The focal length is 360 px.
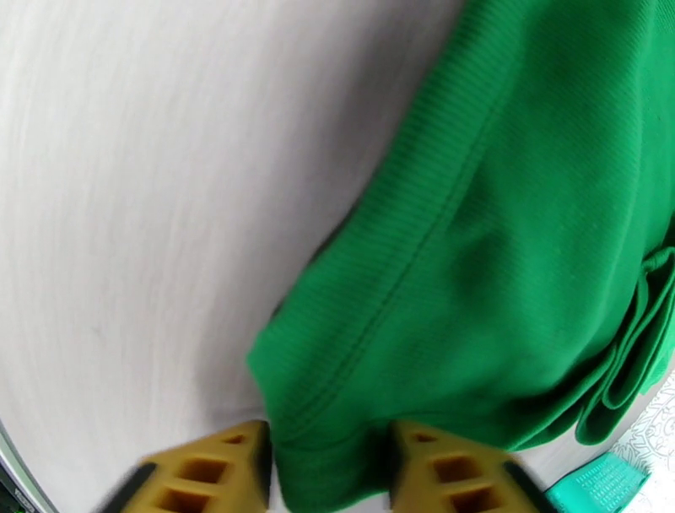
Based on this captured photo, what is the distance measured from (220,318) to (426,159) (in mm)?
56

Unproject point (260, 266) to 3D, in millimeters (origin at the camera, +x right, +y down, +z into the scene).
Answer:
(-15, 1, 74)

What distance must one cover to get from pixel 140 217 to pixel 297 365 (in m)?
0.05

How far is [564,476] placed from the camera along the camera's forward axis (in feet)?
0.97

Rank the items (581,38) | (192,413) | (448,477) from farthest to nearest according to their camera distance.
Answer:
(192,413)
(448,477)
(581,38)

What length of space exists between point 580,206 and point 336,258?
2.40 inches

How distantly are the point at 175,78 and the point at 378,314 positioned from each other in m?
0.06

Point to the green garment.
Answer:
[472, 254]

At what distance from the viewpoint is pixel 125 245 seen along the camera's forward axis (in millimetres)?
65

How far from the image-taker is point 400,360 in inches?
3.24

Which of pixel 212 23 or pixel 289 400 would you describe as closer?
pixel 212 23

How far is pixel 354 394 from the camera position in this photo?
0.261 ft

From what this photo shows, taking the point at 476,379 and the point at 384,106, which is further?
the point at 476,379

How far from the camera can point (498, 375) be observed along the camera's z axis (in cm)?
9.2

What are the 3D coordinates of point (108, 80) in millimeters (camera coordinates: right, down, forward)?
(-42, -33, 49)

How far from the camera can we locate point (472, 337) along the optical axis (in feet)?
0.27

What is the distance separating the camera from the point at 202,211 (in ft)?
0.22

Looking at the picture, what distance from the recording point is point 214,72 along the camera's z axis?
2.12 inches
